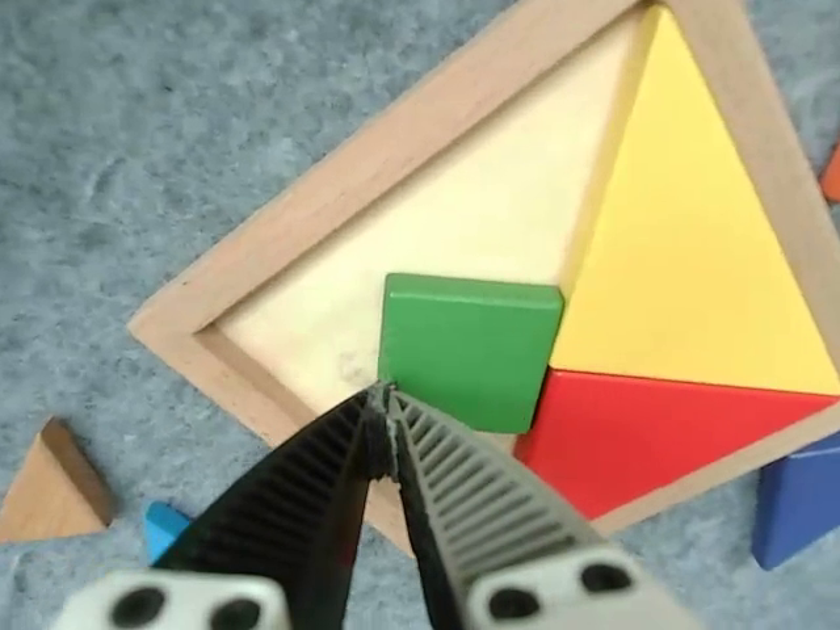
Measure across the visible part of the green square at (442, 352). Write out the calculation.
Real size ≈ 3.5 cm
Edges: (379, 347), (548, 361)
Size in the image = sqrt((548 - 379)^2 + (361 - 347)^2) = 170 px
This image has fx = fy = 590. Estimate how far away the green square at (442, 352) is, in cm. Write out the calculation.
Depth = focal length * real size / size in the image = 590 * 3.5 / 170 = 12.1 cm
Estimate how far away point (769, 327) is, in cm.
12.2
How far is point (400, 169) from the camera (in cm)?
10.3
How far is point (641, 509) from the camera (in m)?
0.153
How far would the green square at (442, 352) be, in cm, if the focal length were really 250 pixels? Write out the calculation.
Depth = focal length * real size / size in the image = 250 * 3.5 / 170 = 5.1 cm
